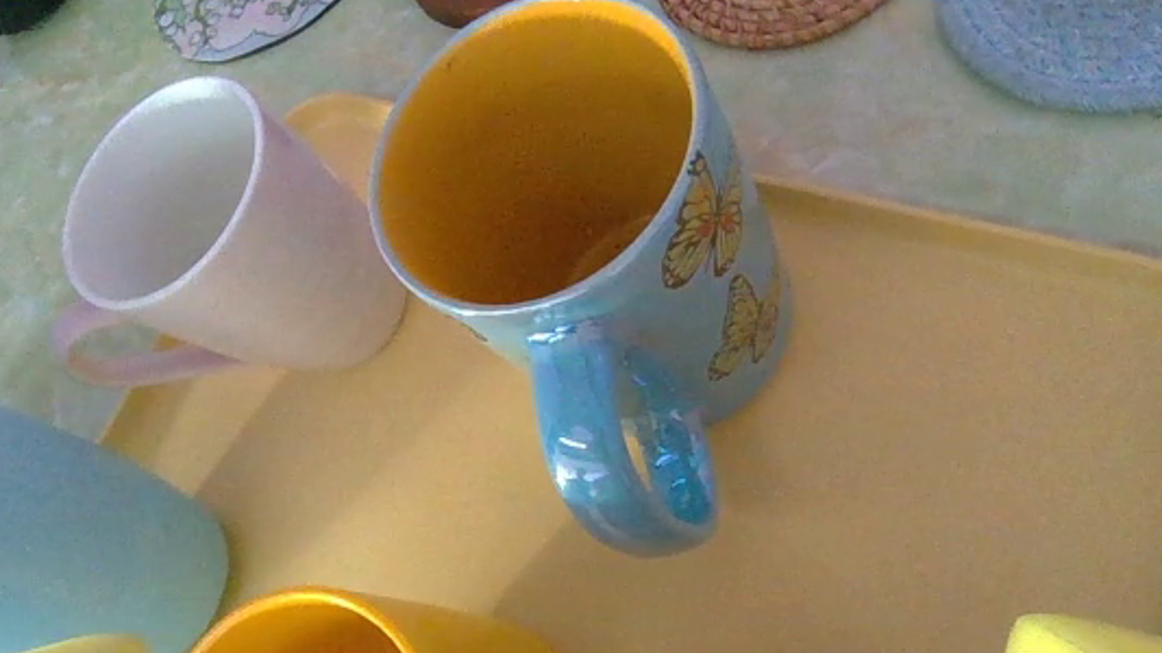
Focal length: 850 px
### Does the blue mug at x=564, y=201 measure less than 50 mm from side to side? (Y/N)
N

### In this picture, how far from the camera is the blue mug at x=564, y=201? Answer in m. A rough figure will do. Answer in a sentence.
Seen from the camera, the blue mug at x=564, y=201 lies at a depth of 0.28 m.

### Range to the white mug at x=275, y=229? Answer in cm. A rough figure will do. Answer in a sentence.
The estimated depth of the white mug at x=275, y=229 from the camera is 26 cm.

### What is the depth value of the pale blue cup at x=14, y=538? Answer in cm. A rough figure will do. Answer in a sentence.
In camera coordinates, the pale blue cup at x=14, y=538 has a depth of 24 cm.

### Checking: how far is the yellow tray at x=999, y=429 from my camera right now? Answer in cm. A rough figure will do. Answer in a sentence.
The yellow tray at x=999, y=429 lies at roughly 24 cm from the camera.

